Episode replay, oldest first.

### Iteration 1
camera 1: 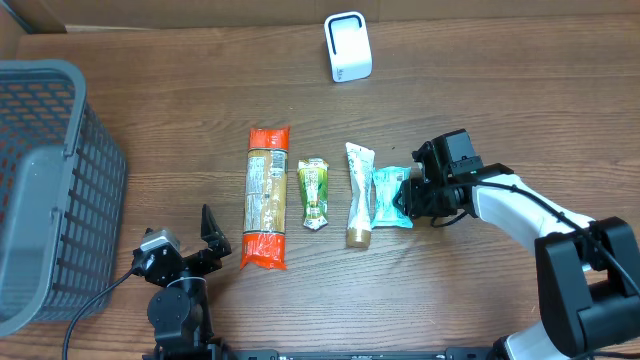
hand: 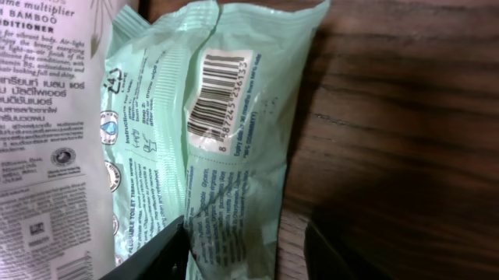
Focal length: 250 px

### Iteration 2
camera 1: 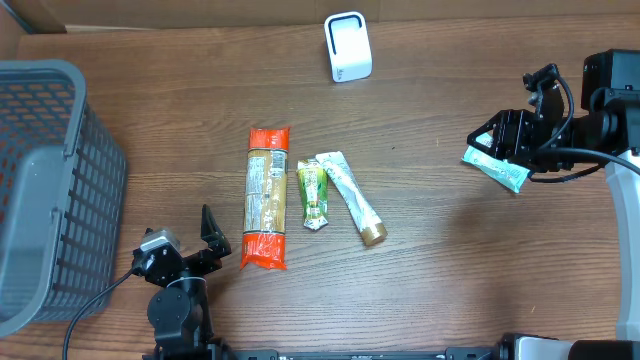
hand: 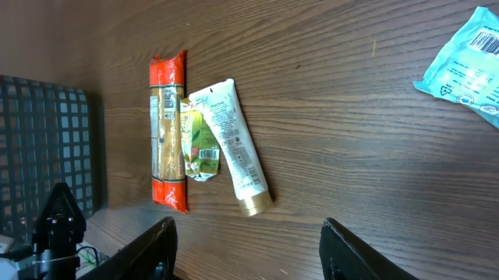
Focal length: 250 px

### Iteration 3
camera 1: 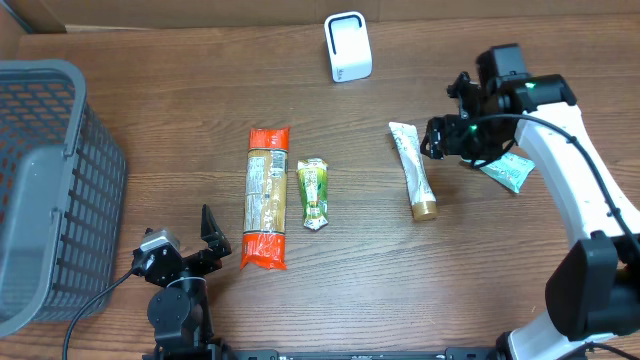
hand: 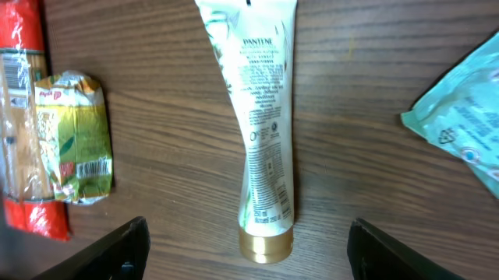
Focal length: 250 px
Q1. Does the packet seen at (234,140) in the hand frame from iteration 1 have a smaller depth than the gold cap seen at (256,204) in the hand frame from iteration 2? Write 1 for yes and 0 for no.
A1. 1

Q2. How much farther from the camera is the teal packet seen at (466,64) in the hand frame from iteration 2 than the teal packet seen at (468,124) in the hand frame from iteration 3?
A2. 6.8 cm

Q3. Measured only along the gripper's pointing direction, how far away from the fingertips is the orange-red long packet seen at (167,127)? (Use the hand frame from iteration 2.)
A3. 36.9 cm

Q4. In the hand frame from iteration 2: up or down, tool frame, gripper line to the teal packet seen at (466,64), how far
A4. 3.9 cm up

